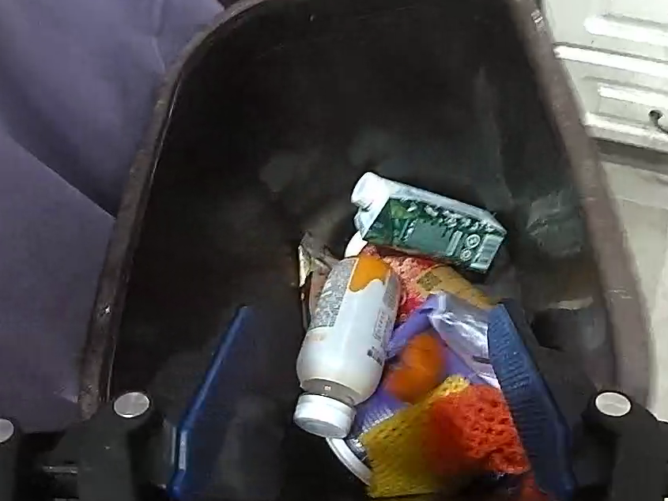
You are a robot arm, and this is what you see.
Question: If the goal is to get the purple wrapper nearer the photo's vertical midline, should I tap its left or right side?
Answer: right

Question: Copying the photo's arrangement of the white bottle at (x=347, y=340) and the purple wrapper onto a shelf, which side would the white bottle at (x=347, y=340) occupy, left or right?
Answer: left

